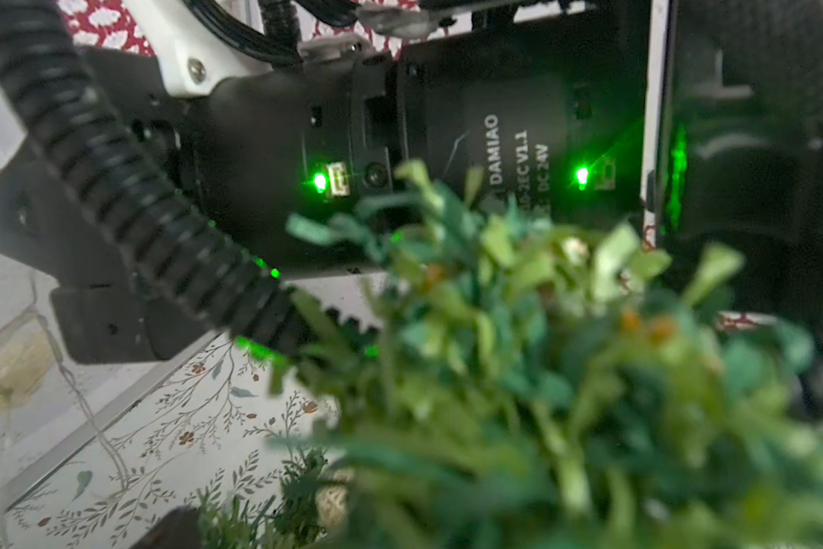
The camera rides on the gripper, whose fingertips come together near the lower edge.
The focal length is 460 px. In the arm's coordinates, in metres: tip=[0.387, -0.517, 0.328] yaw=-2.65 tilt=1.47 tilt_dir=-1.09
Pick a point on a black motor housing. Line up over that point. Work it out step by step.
Black motor housing: at (522, 145)
Where the gripper would land: below the image
Error right in the image ~ 0.018 m
Error up in the image ~ 0.034 m
Image right, in the arm's axes = (cos(yaw), sin(yaw)) = (cos(-2.65), sin(-2.65)) = (-0.882, -0.472)
Image up, in the arm's axes = (-sin(yaw), cos(yaw)) = (0.472, -0.882)
Move = error right * image right + error up * image up = 0.018 * (-0.882, -0.472) + 0.034 * (0.472, -0.882) = (0.000, -0.038) m
Target = tip + move = (0.387, -0.517) + (0.000, -0.038) = (0.387, -0.555) m
Distance to move = sqrt(0.000**2 + (-0.038)**2) = 0.038 m
Lined up before moving (within 0.02 m)? 0.038 >= 0.02, so no
